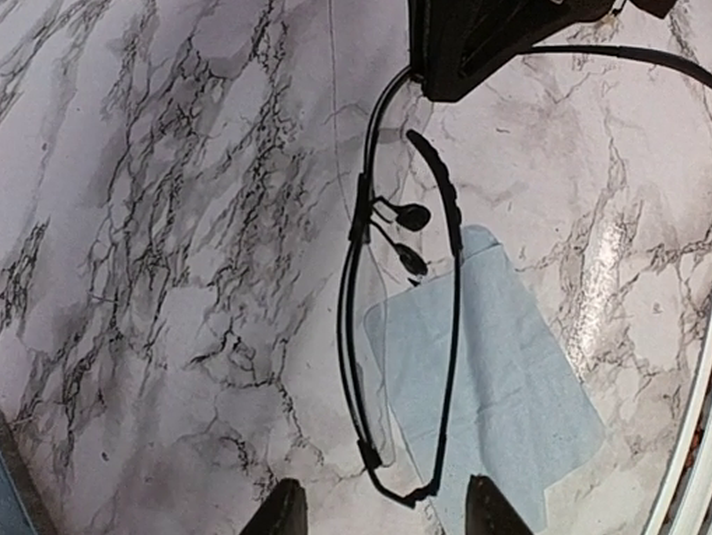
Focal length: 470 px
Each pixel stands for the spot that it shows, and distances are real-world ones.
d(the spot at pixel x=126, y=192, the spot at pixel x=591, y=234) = 0.260 metres
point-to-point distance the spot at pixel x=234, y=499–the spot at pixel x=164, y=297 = 0.108 metres
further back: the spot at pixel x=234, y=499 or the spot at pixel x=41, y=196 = The spot at pixel x=41, y=196
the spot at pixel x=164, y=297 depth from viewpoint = 0.234 metres
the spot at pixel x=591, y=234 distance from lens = 0.230 metres
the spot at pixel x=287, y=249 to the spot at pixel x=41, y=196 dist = 0.172 metres
